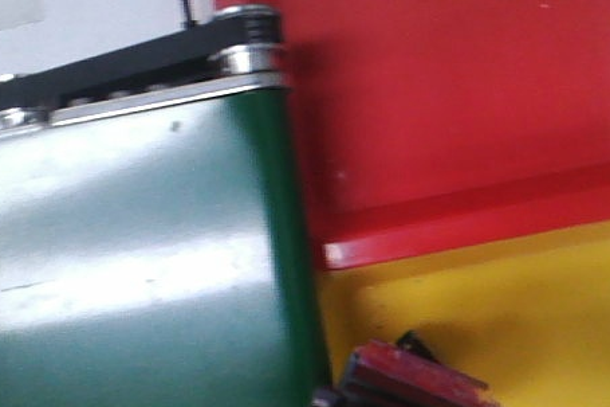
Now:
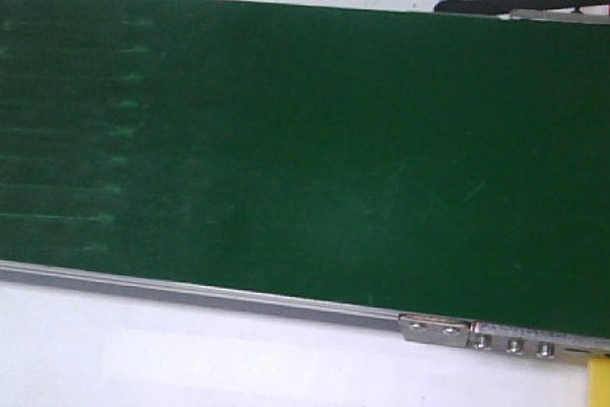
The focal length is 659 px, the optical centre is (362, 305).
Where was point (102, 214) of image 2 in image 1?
out of view
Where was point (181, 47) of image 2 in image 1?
out of view
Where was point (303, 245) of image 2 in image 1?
out of view
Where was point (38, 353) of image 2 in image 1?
out of view
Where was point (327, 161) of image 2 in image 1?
out of view
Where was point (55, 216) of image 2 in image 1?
out of view
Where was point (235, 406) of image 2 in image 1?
out of view
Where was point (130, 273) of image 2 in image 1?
out of view
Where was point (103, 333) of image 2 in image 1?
out of view
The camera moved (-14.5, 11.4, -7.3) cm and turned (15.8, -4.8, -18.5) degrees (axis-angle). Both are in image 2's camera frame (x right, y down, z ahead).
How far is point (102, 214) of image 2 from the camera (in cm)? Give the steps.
In image 1: out of view, so can't triangulate
Depth ≈ 32.2 cm
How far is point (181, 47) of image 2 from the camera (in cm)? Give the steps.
In image 1: out of view, so can't triangulate
Depth ≈ 33.4 cm
